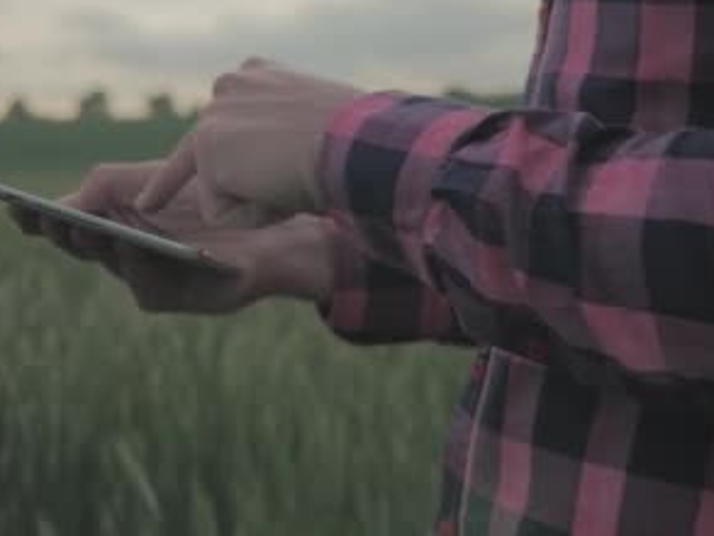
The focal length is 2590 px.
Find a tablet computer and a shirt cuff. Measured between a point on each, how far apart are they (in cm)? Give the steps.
Tablet computer: pixel (35, 205), depth ≈ 145.7 cm
Shirt cuff: pixel (391, 171), depth ≈ 133.6 cm
Offset in the image plane ≈ 19.4 cm
Depth offset = 145.7 − 133.6 = 12.1 cm
Total distance = √(offset in the image plane² + depth offset²) = √(19.4² + 12.1²) = 22.9 cm
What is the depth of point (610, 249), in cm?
126.2
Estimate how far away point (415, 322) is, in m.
1.70
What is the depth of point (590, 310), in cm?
127.4
